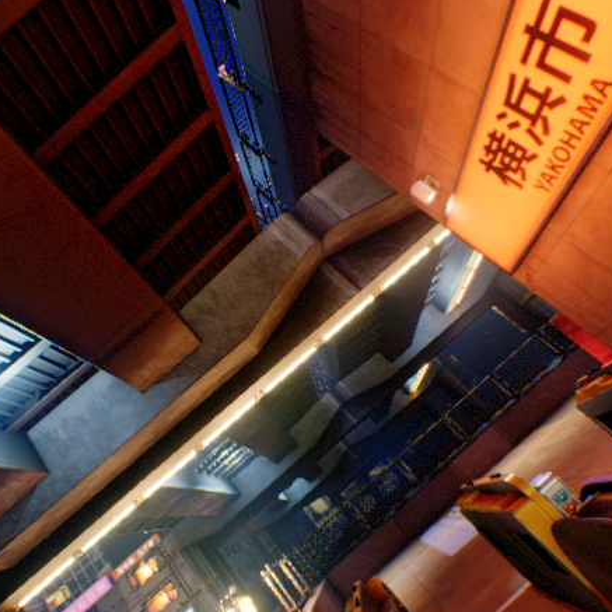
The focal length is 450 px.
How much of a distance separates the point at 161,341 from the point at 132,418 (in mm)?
2483

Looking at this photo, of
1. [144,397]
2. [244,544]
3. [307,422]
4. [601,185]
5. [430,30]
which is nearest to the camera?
[601,185]

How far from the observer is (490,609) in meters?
5.33

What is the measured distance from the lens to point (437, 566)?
8.95 m

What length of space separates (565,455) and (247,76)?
11.7 meters

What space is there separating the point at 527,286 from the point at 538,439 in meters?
6.02

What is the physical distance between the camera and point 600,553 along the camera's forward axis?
8.74 ft

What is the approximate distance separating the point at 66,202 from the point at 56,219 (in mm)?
306

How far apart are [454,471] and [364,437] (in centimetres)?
4331

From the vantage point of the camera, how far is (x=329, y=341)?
90.1ft

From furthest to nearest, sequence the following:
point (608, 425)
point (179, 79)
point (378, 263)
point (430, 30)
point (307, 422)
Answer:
point (307, 422) → point (378, 263) → point (179, 79) → point (430, 30) → point (608, 425)

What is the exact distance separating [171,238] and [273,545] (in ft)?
172

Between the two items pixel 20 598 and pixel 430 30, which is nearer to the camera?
pixel 430 30

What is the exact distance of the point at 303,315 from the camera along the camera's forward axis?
44.7 feet

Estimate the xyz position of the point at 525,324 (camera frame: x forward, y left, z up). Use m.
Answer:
(36.18, -16.23, -1.66)

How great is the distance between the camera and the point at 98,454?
36.0ft

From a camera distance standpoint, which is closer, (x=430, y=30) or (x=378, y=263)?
(x=430, y=30)

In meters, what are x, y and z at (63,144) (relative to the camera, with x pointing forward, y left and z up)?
(7.27, 4.02, 2.63)

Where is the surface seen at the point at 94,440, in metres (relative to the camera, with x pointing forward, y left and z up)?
(11.15, 5.72, -3.64)

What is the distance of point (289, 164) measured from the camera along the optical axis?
1444 cm

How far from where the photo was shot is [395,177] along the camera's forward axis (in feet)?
33.9

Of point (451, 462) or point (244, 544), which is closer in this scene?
point (451, 462)

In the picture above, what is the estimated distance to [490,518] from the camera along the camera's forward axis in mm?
4391
